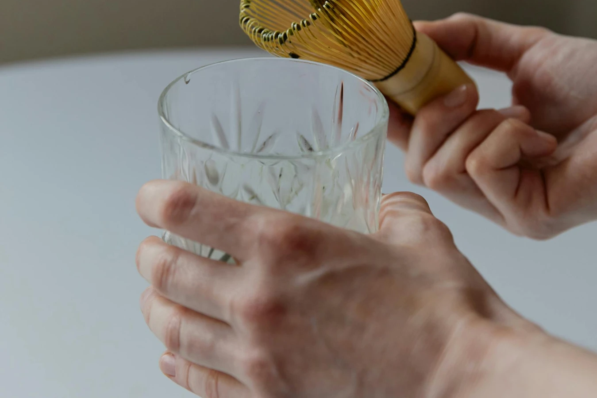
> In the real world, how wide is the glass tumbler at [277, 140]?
I'd say 80 millimetres.
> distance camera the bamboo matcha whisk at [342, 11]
I'd say 561 millimetres.
